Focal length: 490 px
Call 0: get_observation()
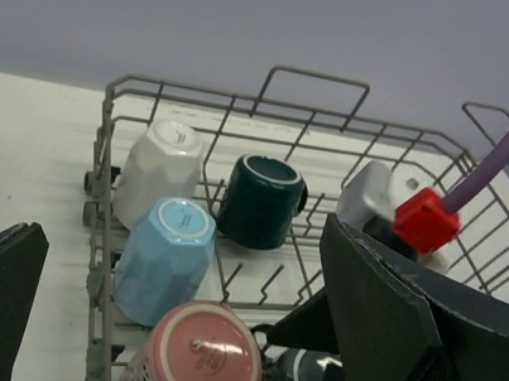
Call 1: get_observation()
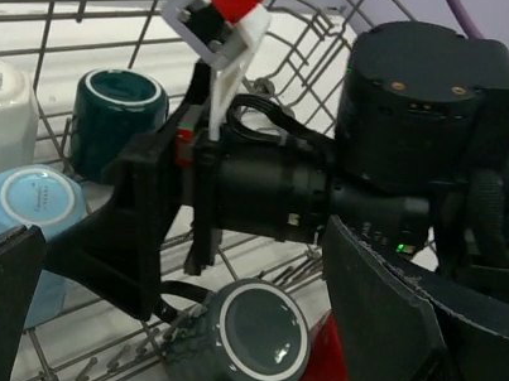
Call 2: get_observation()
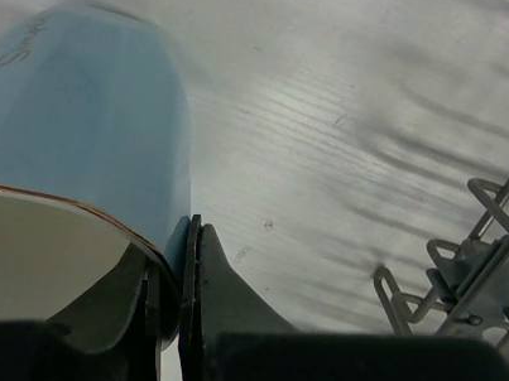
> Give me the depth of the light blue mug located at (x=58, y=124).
10.6 centimeters
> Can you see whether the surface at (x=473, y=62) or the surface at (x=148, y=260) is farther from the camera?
The surface at (x=473, y=62)
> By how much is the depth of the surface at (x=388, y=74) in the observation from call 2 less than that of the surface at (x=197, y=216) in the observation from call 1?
5.1 centimeters
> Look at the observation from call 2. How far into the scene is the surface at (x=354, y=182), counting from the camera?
22.9 centimeters
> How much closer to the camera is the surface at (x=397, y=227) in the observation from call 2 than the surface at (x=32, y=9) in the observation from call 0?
39.2 centimeters
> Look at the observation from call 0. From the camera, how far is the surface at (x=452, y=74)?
88.5 centimeters
